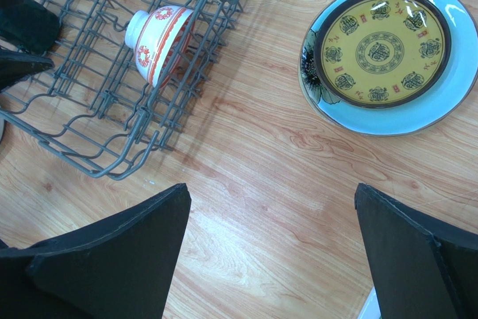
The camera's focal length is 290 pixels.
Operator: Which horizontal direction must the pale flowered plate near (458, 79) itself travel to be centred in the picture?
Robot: left
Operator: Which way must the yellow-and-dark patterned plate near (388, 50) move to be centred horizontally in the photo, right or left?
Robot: left
